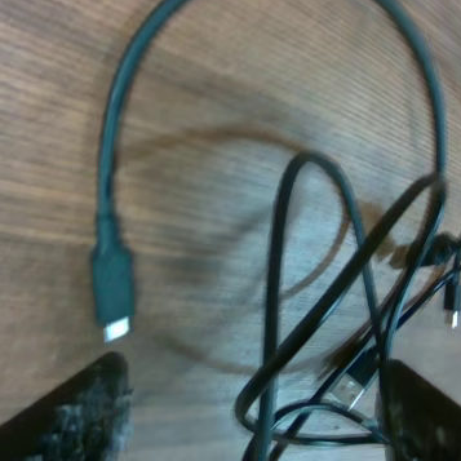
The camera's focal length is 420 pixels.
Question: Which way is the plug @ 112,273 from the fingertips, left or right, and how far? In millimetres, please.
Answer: That's 45 millimetres left.

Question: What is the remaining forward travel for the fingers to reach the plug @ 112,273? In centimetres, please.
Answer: The plug @ 112,273 is 4.0 centimetres ahead.

